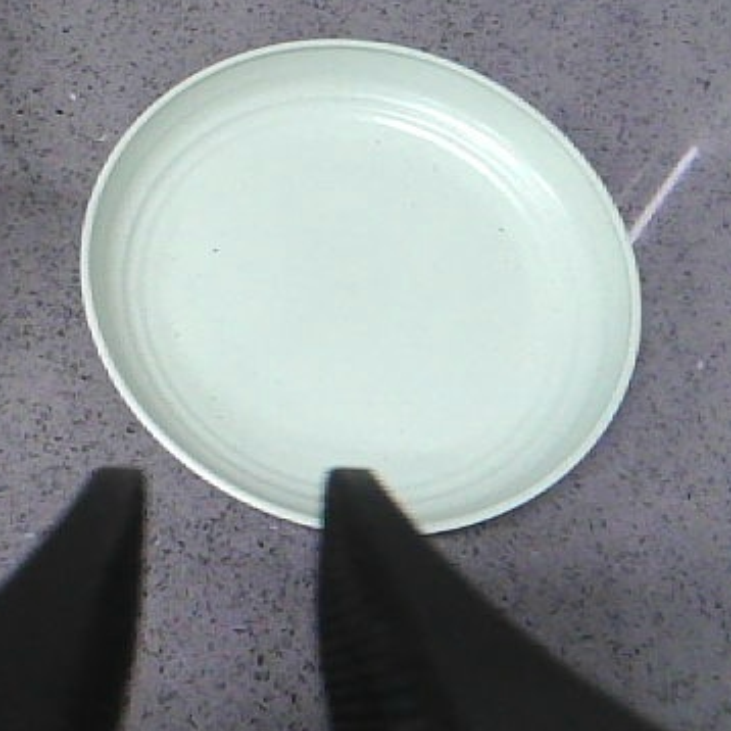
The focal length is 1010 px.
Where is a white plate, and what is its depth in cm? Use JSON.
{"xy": [356, 262], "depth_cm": 38.9}
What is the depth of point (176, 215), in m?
0.39
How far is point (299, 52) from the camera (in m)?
0.41
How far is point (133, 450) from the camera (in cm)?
35.5
